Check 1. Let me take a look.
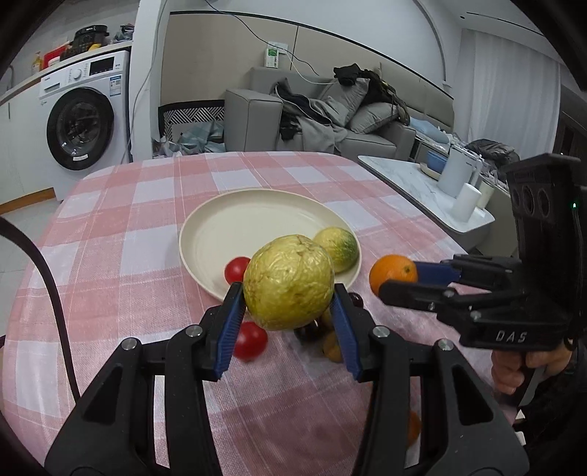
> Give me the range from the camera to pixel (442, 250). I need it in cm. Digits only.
31.7
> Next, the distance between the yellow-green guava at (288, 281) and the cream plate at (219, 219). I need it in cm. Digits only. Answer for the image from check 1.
20.4
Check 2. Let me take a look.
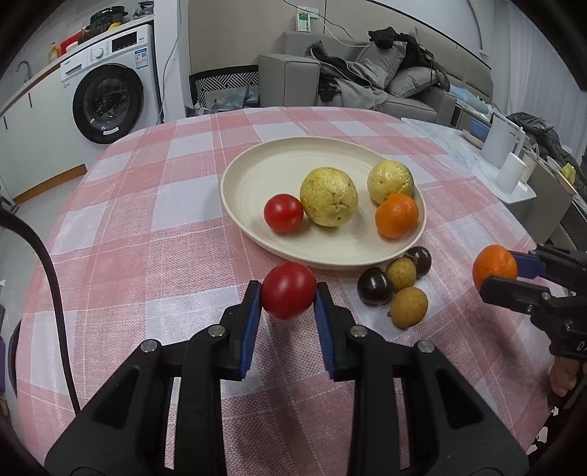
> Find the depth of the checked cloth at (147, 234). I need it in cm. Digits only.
18.3
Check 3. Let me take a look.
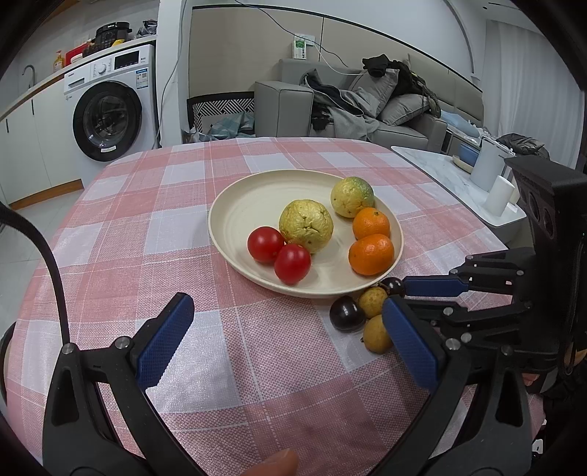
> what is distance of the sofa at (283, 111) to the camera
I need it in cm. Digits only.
100.7
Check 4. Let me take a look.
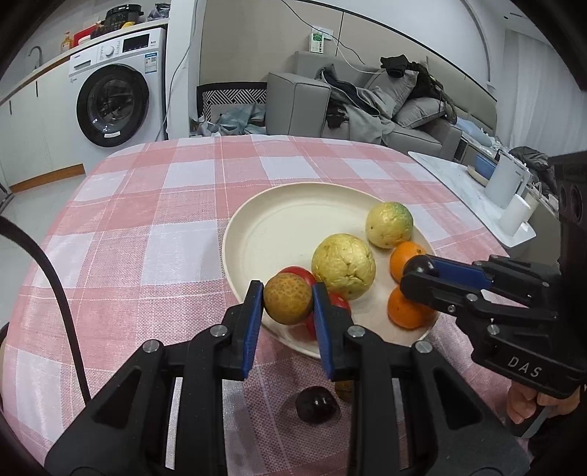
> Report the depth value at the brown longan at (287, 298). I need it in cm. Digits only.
10.6
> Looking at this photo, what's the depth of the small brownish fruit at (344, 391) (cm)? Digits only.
10.2
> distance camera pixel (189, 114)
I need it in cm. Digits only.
107.4
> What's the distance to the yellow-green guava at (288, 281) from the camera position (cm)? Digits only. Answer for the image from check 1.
9.5
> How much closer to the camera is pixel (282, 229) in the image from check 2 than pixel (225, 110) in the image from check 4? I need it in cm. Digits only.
132.1
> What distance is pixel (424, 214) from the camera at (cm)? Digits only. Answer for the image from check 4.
29.2
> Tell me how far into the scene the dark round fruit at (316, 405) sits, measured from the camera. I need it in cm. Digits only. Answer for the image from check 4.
9.3
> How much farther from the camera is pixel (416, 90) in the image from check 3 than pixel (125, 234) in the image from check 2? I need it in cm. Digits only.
105.0
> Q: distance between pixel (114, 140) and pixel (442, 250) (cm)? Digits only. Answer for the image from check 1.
145.4
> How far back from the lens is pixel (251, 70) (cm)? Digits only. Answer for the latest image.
136.2
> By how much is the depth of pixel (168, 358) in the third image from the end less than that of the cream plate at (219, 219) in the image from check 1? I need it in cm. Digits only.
21.2
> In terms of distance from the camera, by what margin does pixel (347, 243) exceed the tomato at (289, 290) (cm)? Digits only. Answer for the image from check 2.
7.5
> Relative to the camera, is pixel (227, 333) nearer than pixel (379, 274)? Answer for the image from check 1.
Yes
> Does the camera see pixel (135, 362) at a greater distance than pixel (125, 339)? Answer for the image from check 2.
No
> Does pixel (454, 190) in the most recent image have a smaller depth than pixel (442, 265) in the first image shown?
No
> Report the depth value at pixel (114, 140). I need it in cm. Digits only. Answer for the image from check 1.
90.1
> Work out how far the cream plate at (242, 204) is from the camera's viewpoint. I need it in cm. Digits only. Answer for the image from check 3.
25.7
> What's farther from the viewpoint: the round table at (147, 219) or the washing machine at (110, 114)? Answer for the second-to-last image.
washing machine
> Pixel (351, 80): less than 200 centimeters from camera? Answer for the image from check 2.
Yes
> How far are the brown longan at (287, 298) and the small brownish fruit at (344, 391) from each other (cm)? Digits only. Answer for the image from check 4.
6.8
